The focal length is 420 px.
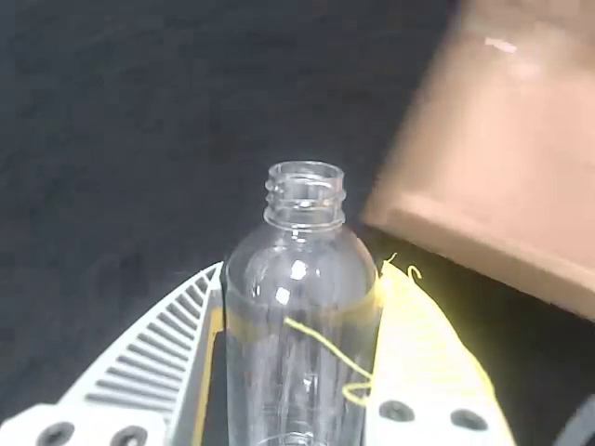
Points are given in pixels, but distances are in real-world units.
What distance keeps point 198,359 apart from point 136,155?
0.14 meters

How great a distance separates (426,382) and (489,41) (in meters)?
0.21

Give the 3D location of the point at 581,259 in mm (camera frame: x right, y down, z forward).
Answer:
(147, 21, 212)

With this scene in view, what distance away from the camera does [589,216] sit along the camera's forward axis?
0.708 ft

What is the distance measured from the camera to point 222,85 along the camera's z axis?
8.76 inches

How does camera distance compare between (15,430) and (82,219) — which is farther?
(82,219)

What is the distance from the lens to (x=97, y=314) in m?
0.20

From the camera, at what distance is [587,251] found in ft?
0.70

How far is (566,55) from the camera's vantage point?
22.9 cm

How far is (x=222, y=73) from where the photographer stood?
0.22 metres

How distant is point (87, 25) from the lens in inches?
8.88

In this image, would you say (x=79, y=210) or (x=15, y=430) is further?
(x=79, y=210)

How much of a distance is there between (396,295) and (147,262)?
133 mm

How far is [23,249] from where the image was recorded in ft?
0.67

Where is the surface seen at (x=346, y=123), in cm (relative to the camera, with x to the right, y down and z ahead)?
(3.1, -4.9, 22.1)

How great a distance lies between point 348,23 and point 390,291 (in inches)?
6.67

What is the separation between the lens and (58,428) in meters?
0.07

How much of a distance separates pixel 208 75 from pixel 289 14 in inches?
2.21

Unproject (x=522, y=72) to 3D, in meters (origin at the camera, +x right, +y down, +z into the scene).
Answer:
(0.126, -0.077, 0.227)

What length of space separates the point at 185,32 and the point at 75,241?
122 millimetres

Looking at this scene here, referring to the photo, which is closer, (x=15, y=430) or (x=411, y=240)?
(x=15, y=430)
